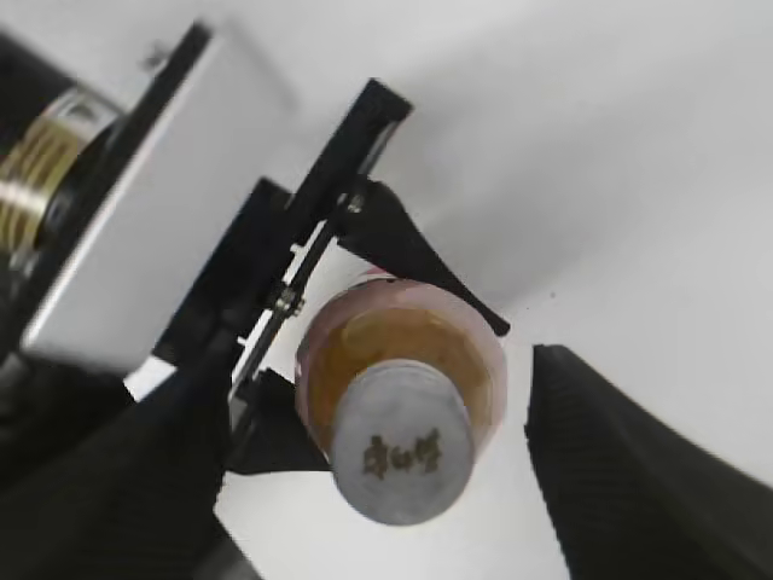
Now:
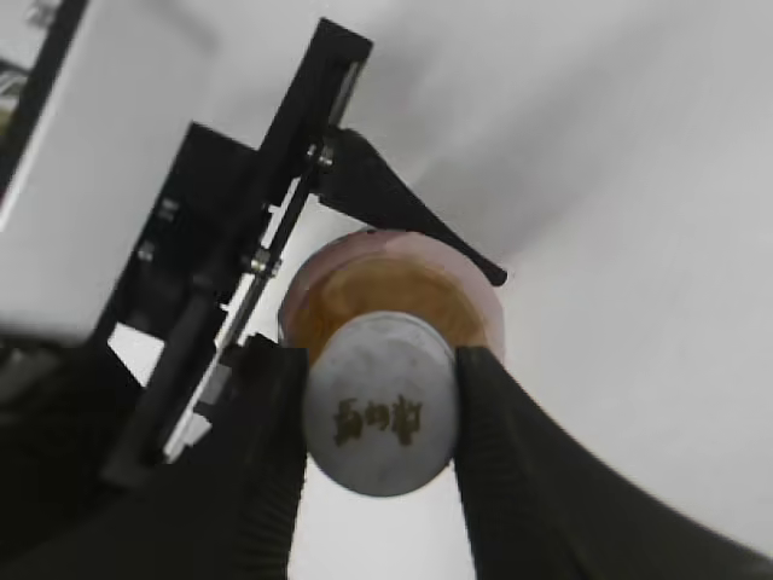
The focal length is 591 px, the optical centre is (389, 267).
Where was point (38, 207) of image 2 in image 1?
[116, 246]
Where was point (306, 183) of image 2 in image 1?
[331, 226]
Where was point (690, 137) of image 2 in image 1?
[682, 223]
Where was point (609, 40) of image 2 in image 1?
[616, 124]
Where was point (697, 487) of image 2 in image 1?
hidden
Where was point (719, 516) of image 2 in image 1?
out of view
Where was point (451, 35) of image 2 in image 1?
[469, 98]
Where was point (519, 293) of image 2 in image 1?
[506, 351]
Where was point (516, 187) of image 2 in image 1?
[514, 249]
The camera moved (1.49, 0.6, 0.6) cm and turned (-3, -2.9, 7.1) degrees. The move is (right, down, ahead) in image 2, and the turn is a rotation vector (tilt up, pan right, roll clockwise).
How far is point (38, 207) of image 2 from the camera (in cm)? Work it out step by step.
Same point in image 1: (116, 246)
Lens distortion: small
Without the rotation = (116, 246) rotated by (3, 2.9, -7.1) degrees = (149, 247)
Disparity in x = 149 - 38 = 111 px
Pixels from centre = 149 - 389 = -240 px
Depth = (focal length × move right - pixels from centre × move ahead) / disparity = (591 × 1.49 - (-240) × 0.6) / 111 = (880.59 - (-144)) / 111 = 1024.59 / 111 = 9.2 cm
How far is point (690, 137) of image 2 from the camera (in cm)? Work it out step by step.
Same point in image 1: (682, 223)
Lens distortion: small
Without the rotation = (682, 223) rotated by (3, 2.9, -7.1) degrees = (712, 151)
Disparity in x = 712 - 690 = 22 px
Pixels from centre = 712 - 389 = 323 px
Depth = (focal length × move right - pixels from centre × move ahead) / disparity = (591 × 1.49 - 323 × 0.6) / 22 = (880.59 - 193.8) / 22 = 686.79 / 22 = 31.2 cm
